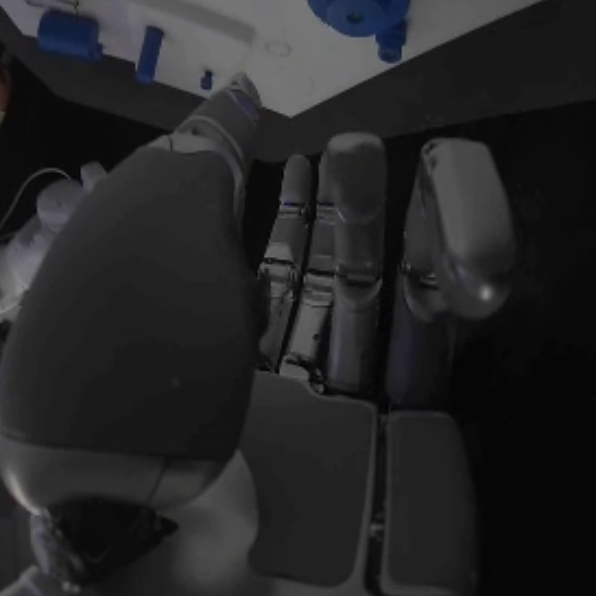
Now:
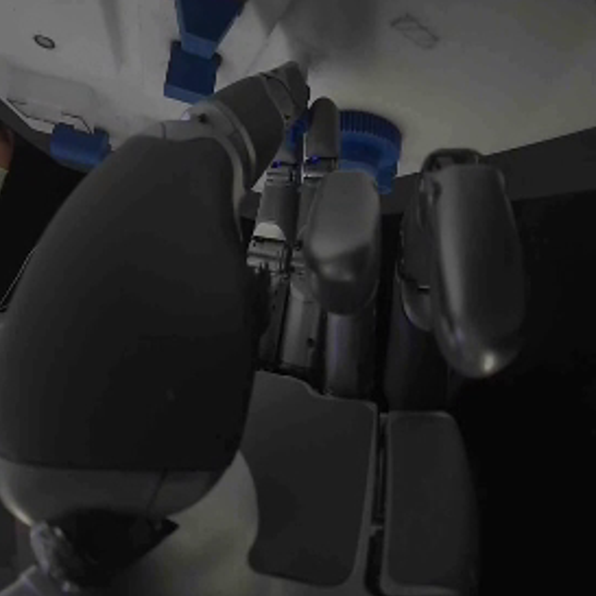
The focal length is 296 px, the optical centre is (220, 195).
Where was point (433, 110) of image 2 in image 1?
out of view
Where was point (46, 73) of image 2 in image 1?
out of view
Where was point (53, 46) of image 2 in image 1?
out of view
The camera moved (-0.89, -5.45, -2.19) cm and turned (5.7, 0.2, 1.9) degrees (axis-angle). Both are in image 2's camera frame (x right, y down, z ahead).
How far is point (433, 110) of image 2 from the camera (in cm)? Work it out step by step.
In image 1: out of view, so can't triangulate
Depth ≈ 12.1 cm
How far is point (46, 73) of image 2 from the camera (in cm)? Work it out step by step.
In image 1: out of view, so can't triangulate
Depth ≈ 18.3 cm
